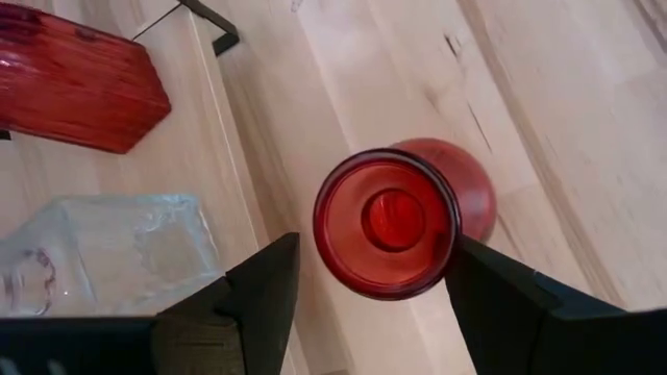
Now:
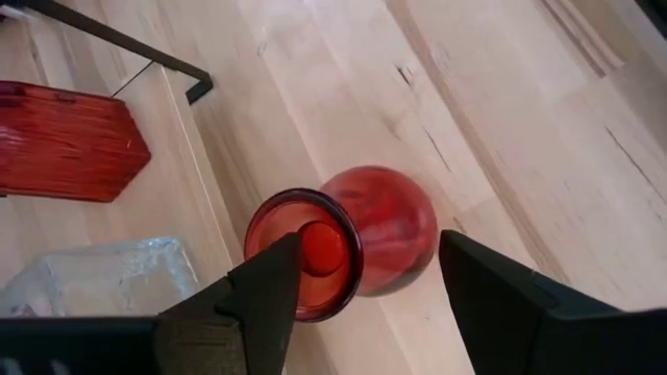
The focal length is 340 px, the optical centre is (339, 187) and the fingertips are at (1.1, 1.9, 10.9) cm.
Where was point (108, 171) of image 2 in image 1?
[124, 119]
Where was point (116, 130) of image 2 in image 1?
[135, 76]
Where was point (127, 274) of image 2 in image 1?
[143, 229]
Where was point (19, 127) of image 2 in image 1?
[32, 58]
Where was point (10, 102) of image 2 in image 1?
[23, 29]
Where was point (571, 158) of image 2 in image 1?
[627, 149]
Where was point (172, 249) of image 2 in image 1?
[190, 208]
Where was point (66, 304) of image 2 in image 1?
[82, 254]
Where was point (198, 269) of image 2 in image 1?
[216, 232]
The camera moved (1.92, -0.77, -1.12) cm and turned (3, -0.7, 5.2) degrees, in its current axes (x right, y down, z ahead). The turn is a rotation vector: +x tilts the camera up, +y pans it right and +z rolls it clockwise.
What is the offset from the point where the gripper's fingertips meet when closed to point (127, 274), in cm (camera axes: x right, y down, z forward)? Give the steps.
Same point in image 1: (143, 229)
Lens distortion: small
With the camera's turn undone = (143, 229) rotated by (-3, 0.7, -5.2) degrees = (152, 264)
Disparity in x = 152 - 127 = 25 px
Pixels from centre = 152 - 339 = -187 px
Depth = (focal length * move right - pixels from centre * move ahead) / disparity = (340 * 1.92 - (-187) * (-1.12)) / 25 = (652.8 - 209.44) / 25 = 443.36 / 25 = 17.7 cm
Right of the camera = (x - centre x) * depth / focal length = (127 - 339) * 17.7 / 340 = -11.0 cm
Down from the camera = (y - centre y) * depth / focal length = (274 - 187) * 17.7 / 340 = 4.5 cm
From the fingertips = (right, down, depth) - fingertips = (-11.0, 4.5, 17.7) - (1.1, 1.9, 10.9) = (-12.1, 2.6, 6.8) cm
Between the fingers? no
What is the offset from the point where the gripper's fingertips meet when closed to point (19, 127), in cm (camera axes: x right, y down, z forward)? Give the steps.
Same point in image 1: (32, 58)
Lens distortion: small
With the camera's turn undone = (32, 58) rotated by (-3, 0.7, -5.2) degrees = (35, 106)
Disparity in y = 106 - 127 = -21 px
Pixels from centre = 106 - 187 = -81 px
Depth = (focal length * move down - pixels from centre * move ahead) / disparity = (340 * (-0.77) - (-81) * (-1.12)) / (-21) = (-261.8 - 90.72) / (-21) = -352.52 / (-21) = 16.8 cm
Right of the camera: about -16.1 cm
Down from the camera: about -3.0 cm
From the fingertips = (right, down, depth) - fingertips = (-16.1, -3.0, 16.8) - (1.1, 1.9, 10.9) = (-17.2, -4.9, 5.9) cm
Between the fingers? no
